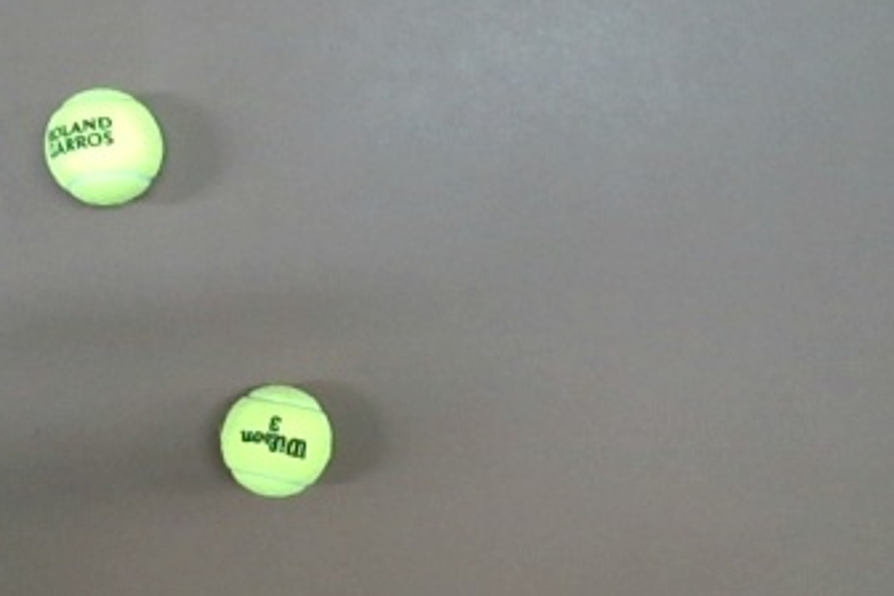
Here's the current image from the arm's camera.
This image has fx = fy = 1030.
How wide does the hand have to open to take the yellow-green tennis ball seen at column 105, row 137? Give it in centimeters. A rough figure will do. Just about 7 centimetres.
